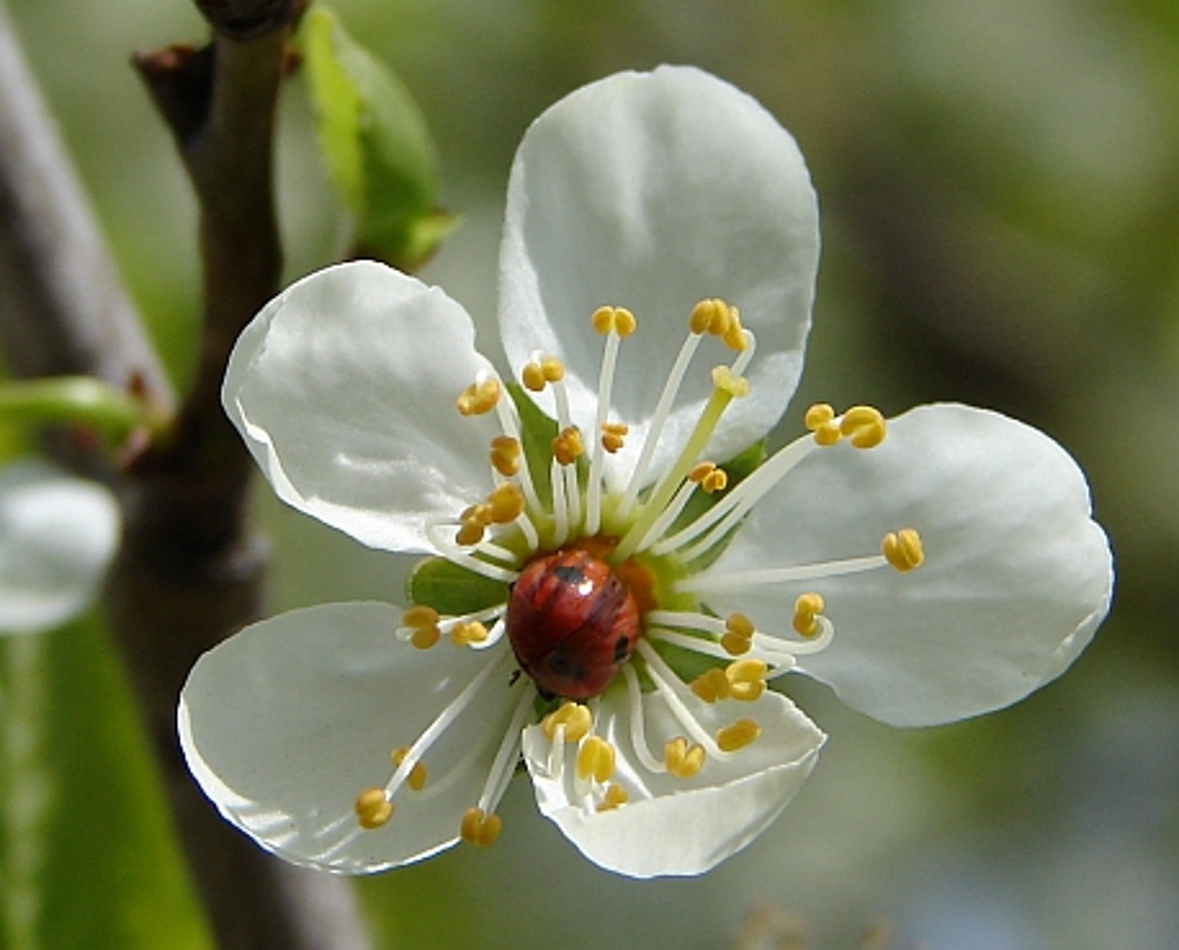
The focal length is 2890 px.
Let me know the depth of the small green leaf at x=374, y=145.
88mm
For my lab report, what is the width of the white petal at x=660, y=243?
9mm
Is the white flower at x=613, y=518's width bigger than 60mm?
no
